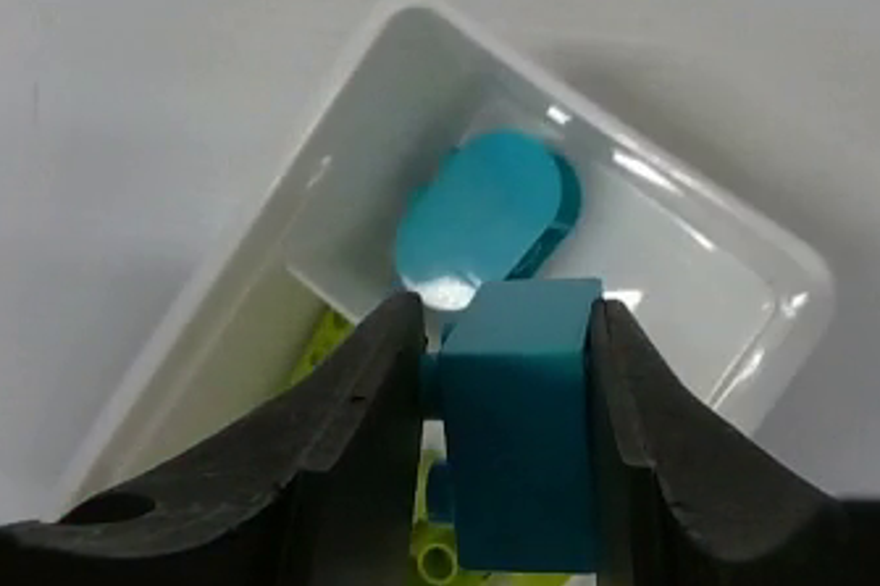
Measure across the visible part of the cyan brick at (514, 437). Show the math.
Real size ~ 4.1 cm
Opposite edges: (513, 571), (516, 281)
Size in the image = sqrt((516 - 513)**2 + (571 - 281)**2) = 290 px
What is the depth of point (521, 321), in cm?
13.9
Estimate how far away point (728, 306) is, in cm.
33.9
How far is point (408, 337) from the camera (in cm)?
12.5
